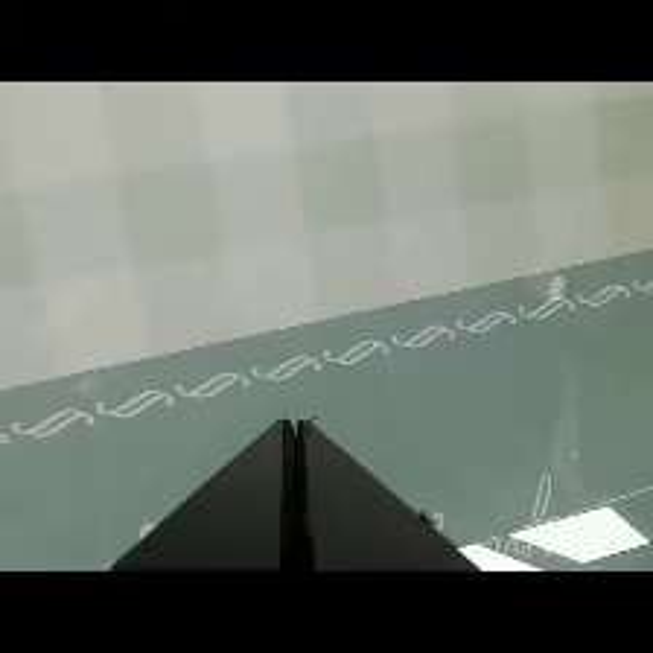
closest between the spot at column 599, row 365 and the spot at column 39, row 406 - the spot at column 39, row 406
